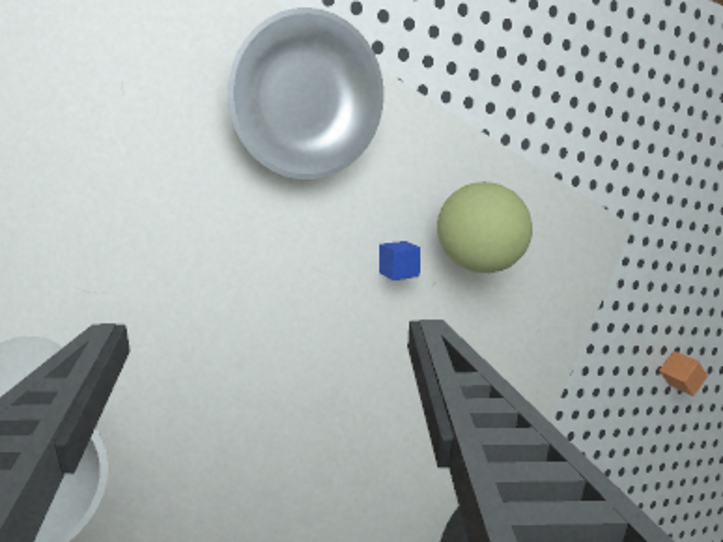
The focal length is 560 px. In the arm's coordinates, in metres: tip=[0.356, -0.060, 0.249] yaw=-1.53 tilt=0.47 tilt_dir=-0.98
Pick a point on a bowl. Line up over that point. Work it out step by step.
Bowl: pixel (305, 94)
Spot straight below the gripper: (151, 201)
Error right in the image ≈ 0.086 m
Error up in the image ≈ 0.055 m
Image right, in the arm's axes = (cos(yaw), sin(yaw)) = (cos(-1.53), sin(-1.53)) = (0.041, -0.999)
Image up, in the arm's axes = (-sin(yaw), cos(yaw)) = (0.999, 0.041)
Move = error right × image right + error up × image up = 0.086 × (0.041, -0.999) + 0.055 × (0.999, 0.041) = (0.058, -0.084) m
Goal = tip + move = (0.356, -0.060) + (0.058, -0.084) = (0.414, -0.144) m
Distance to move = √(0.058² + (-0.084)²) = 0.102 m
Already lined up (within 0.02 m)? 0.102 ≥ 0.02, so no
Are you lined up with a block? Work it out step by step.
Block: pixel (398, 260)
Spot straight below the gripper: (151, 201)
Error right in the image ≈ 0.139 m
Error up in the image ≈ -0.045 m
Image right, in the arm's axes = (cos(yaw), sin(yaw)) = (cos(-1.53), sin(-1.53)) = (0.041, -0.999)
Image up, in the arm's axes = (-sin(yaw), cos(yaw)) = (0.999, 0.041)
Move = error right × image right + error up × image up = 0.139 × (0.041, -0.999) + (-0.045) × (0.999, 0.041) = (-0.039, -0.141) m
Goal = tip + move = (0.356, -0.060) + (-0.039, -0.141) = (0.317, -0.201) m
Distance to move = √((-0.039)² + (-0.141)²) = 0.146 m
Lined up (within 0.02 m)? 0.146 ≥ 0.02, so no
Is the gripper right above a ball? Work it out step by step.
Ball: pixel (484, 227)
Spot straight below the gripper: (151, 201)
Error right in the image ≈ 0.177 m
Error up in the image ≈ -0.021 m
Image right, in the arm's axes = (cos(yaw), sin(yaw)) = (cos(-1.53), sin(-1.53)) = (0.041, -0.999)
Image up, in the arm's axes = (-sin(yaw), cos(yaw)) = (0.999, 0.041)
Move = error right × image right + error up × image up = 0.177 × (0.041, -0.999) + (-0.021) × (0.999, 0.041) = (-0.014, -0.178) m
Goal = tip + move = (0.356, -0.060) + (-0.014, -0.178) = (0.342, -0.238) m
Distance to move = √((-0.014)² + (-0.178)²) = 0.179 m
Lined up (within 0.02 m)? 0.179 ≥ 0.02, so no
